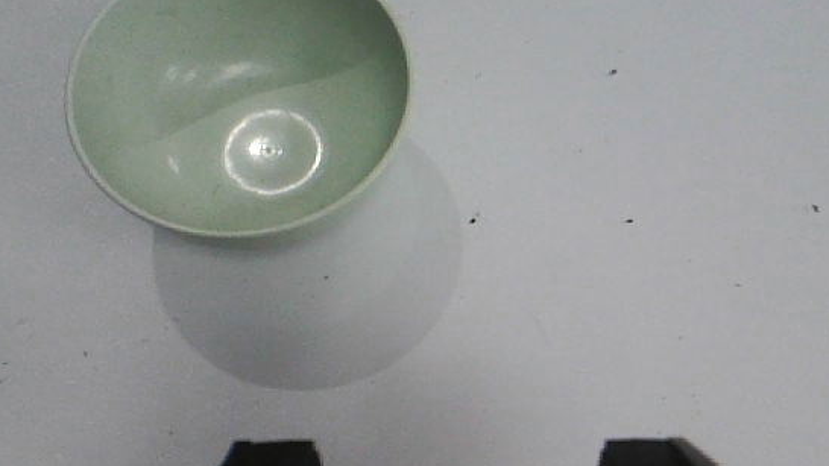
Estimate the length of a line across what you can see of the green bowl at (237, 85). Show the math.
Physical span ≈ 13.3 cm
Edges: (67, 92), (407, 92)
Apparent span = 407 - 67 = 340 px
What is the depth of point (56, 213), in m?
0.336
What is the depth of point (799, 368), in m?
0.322
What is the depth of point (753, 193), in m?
0.349
